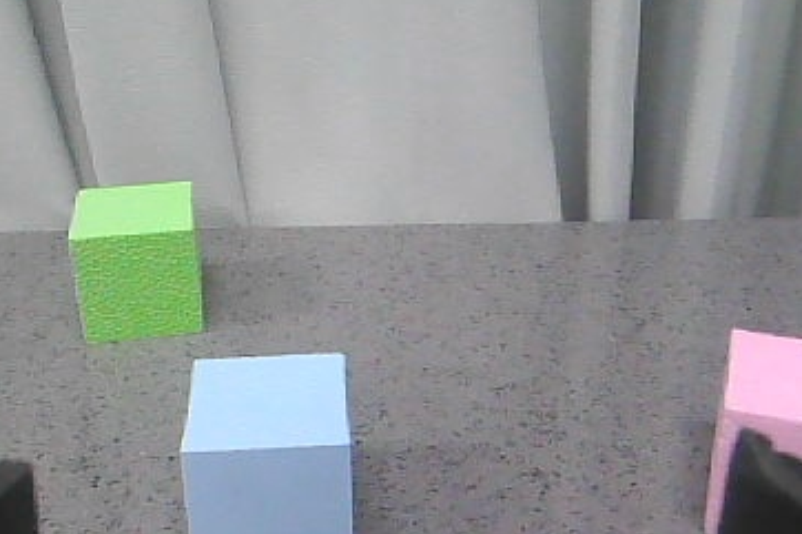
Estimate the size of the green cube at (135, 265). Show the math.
Actual size ~ 7.9 cm
Edges: (127, 187), (142, 334)
Size in pixels = sqrt((142 - 127)**2 + (334 - 187)**2) = 148 px
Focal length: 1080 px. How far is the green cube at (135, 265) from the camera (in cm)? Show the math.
Depth = focal length * actual size / size in pixels = 1080 * 7.9 / 148 = 57.6 cm
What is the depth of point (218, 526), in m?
0.39
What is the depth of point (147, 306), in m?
0.55
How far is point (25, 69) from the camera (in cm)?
63.6
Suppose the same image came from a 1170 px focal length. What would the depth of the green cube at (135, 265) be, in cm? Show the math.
Depth = focal length * actual size / size in pixels = 1170 * 7.9 / 148 = 62.5 cm
